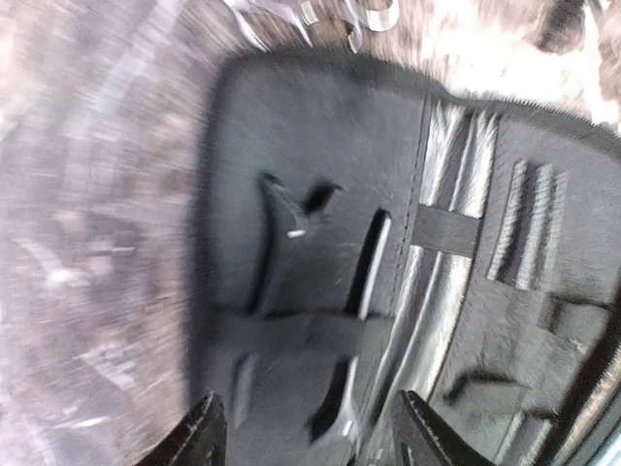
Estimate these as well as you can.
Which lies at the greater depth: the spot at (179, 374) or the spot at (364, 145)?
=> spot at (179, 374)
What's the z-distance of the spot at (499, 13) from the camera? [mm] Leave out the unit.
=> 120
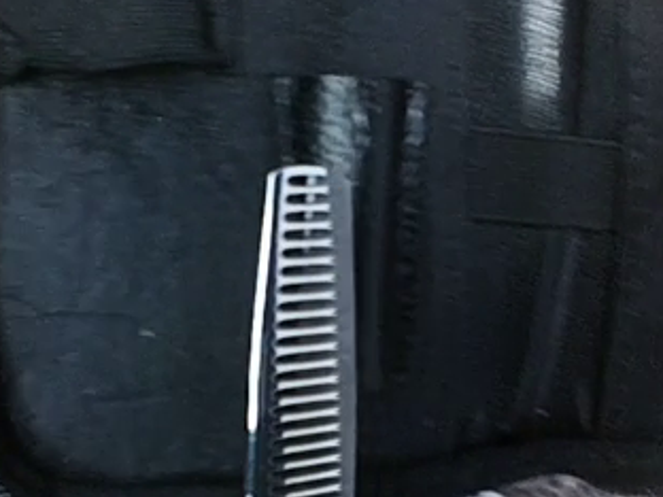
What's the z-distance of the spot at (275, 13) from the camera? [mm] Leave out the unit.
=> 121
